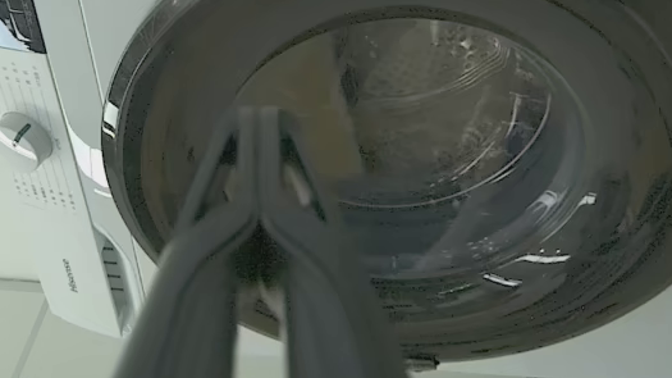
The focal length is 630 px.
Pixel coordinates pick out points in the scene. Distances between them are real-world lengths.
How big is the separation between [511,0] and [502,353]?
38.9 cm

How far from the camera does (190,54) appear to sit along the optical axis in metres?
0.419

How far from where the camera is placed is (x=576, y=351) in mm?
720

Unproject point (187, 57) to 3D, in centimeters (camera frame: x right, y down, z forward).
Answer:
(-10.2, -9.0, 42.1)

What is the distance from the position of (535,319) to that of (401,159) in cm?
19.2

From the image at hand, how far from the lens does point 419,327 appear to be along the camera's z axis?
659 mm

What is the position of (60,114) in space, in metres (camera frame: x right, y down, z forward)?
(-0.234, -0.062, 0.512)

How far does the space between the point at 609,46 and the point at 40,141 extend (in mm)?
452

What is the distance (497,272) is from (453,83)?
0.197m

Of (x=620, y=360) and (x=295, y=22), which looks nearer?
(x=295, y=22)

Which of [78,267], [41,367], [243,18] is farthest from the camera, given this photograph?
[41,367]

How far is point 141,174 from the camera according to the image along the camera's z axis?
0.501m

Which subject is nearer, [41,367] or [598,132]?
[598,132]

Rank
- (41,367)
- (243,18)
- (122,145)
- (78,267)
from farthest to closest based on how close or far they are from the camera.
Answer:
(41,367), (78,267), (122,145), (243,18)

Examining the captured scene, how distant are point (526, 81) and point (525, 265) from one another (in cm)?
18.2

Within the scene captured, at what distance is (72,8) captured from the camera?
0.436 m

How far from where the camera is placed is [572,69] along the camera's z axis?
1.499ft

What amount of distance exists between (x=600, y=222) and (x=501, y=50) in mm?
168

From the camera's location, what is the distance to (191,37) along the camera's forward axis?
1.331 feet

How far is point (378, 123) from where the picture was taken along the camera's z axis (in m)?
0.566

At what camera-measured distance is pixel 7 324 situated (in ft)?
5.371

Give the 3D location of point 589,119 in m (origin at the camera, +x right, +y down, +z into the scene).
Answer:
(0.186, -0.053, 0.494)

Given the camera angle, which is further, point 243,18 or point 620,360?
point 620,360
